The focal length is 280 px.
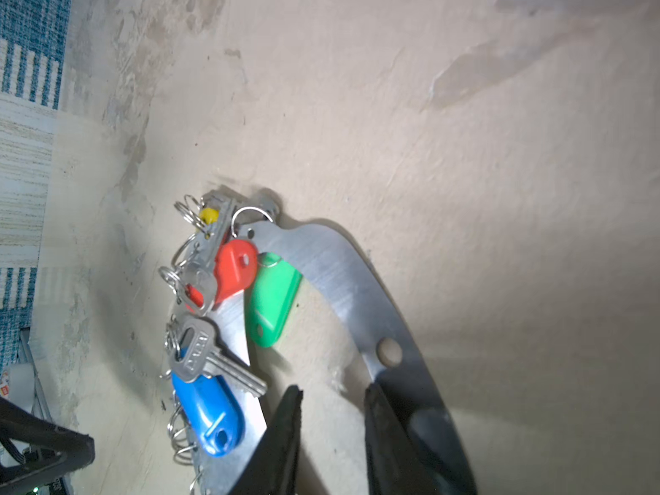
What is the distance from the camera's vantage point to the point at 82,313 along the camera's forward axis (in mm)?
303

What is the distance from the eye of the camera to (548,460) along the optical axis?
71mm

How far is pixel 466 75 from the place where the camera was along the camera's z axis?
8.4 cm

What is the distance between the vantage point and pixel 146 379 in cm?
20.6

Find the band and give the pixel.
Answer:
(340, 273)

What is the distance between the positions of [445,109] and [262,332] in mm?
108

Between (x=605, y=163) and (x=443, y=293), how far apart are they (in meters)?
0.048

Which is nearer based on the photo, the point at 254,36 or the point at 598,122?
the point at 598,122

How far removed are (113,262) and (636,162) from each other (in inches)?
12.72

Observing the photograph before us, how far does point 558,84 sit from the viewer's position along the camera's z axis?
0.234ft

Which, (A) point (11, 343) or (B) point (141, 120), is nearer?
(B) point (141, 120)

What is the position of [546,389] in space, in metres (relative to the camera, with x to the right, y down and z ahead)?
(0.054, 0.033, 0.071)

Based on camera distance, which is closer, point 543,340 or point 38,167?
point 543,340

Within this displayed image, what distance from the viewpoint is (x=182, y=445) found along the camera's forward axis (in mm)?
168

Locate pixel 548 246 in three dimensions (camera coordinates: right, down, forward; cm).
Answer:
(5.5, 0.0, 7.2)

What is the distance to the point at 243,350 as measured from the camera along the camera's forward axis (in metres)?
0.127

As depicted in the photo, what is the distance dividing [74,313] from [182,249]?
24.3 centimetres

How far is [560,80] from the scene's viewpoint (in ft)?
0.233
